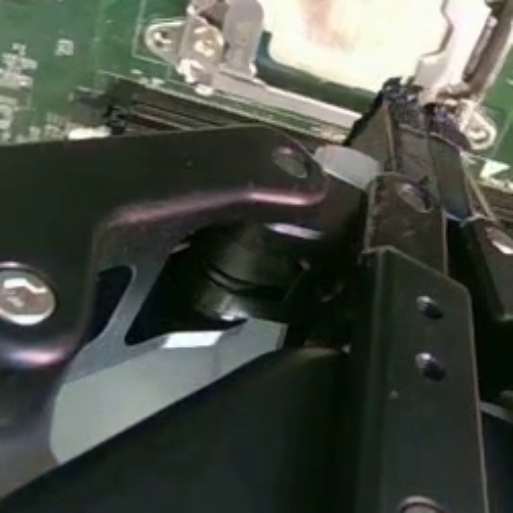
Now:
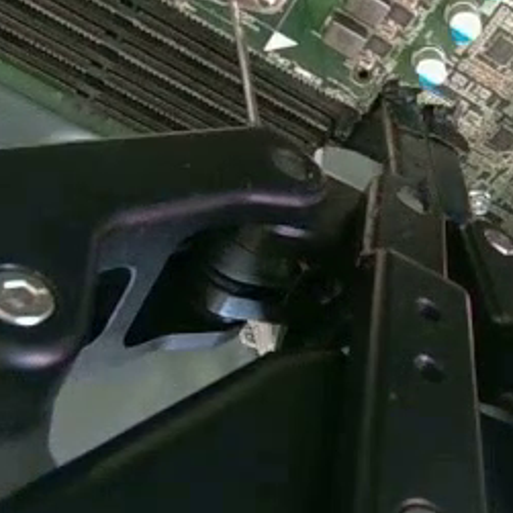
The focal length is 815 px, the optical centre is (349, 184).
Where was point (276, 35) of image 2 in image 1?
[490, 163]
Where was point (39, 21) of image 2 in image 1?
hidden
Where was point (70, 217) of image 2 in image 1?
on the gripper
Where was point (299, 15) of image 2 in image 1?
[508, 143]
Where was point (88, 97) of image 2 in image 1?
hidden
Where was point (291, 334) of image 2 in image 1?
on the gripper
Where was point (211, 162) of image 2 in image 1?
on the gripper
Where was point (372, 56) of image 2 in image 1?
out of view
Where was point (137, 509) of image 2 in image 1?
on the gripper
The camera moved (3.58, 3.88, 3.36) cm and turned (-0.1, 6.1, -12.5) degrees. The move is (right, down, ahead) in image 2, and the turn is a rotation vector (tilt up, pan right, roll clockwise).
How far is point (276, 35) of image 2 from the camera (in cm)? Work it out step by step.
Match in image 1: (490, 163)
Lens distortion: small
Corrected for the turn = (490, 163) rotated by (0.1, -6.1, 12.5) degrees = (404, 183)
Parallax in y = 183 − 35 = 148 px
Pixels from centre = 183 − 184 = -1 px
Depth = (focal length × move down − pixels from centre × move ahead) / parallax = (815 × 3.88 − (-1) × 3.36) / 148 = (3162.2 − (-3.36)) / 148 = 3165.56 / 148 = 21.4 cm
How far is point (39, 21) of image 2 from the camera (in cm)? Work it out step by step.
Match in image 1: hidden, so can't triangulate
Depth by eye ≈ 21.1 cm
